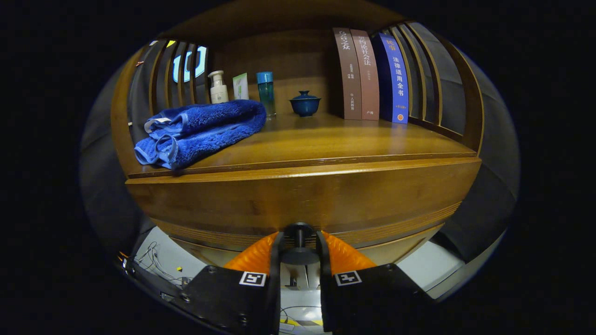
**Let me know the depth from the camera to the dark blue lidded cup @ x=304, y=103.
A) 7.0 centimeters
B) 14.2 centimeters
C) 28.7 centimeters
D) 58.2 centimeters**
C)

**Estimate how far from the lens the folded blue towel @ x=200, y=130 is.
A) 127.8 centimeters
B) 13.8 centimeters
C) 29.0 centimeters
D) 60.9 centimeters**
B)

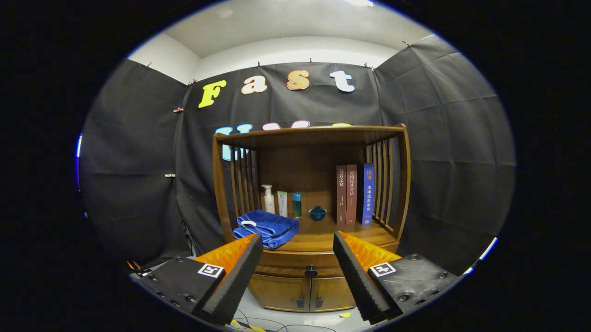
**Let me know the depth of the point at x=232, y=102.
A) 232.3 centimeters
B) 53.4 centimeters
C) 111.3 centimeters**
C)

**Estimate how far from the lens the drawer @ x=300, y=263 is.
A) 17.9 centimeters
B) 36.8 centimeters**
B)

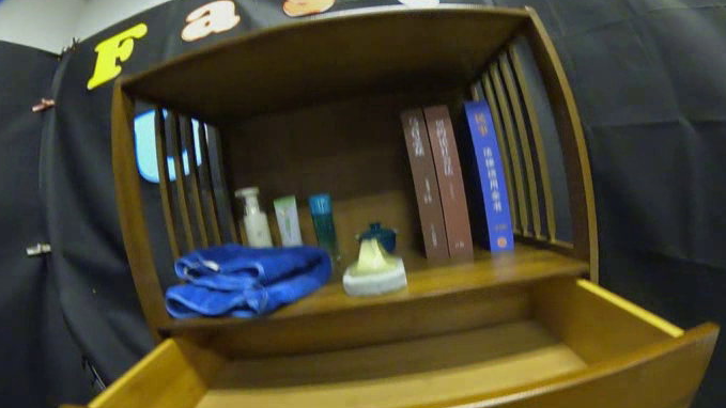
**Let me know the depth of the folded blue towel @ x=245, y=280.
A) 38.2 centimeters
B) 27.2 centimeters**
A)

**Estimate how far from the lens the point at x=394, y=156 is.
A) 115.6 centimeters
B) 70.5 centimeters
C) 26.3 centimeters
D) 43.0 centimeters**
B)

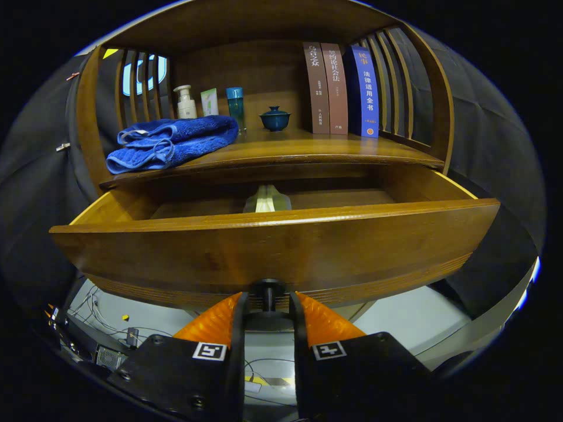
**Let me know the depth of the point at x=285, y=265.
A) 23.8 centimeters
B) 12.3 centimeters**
B)

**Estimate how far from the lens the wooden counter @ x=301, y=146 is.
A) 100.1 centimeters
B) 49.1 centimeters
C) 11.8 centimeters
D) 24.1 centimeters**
D)

